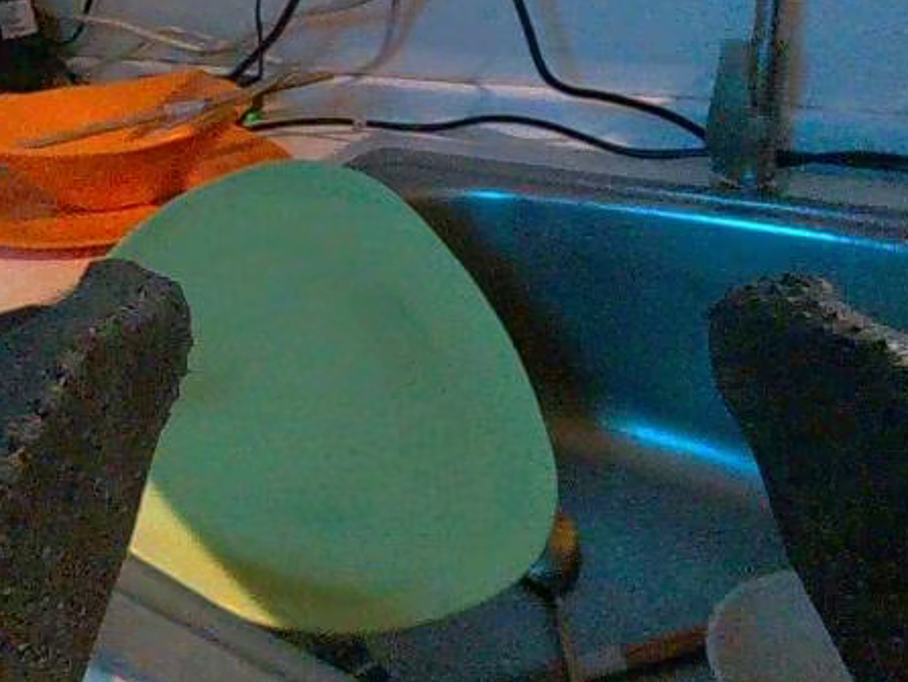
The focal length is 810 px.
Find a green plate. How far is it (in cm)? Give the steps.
Pixel: (355, 475)
Opposite edges: (320, 165), (352, 632)
Apparent size = √((352 − 320)² + (632 − 165)²) = 468 px
True size ≈ 21.8 cm
Depth = focal length × true size / apparent size = 810 × 21.8 / 468 = 37.7 cm
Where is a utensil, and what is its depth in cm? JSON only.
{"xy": [554, 571], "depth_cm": 43.8}
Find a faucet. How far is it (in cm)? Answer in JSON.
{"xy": [746, 123], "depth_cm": 45.3}
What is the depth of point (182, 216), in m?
0.372
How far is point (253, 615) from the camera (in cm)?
28.3
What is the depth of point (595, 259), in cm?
49.7
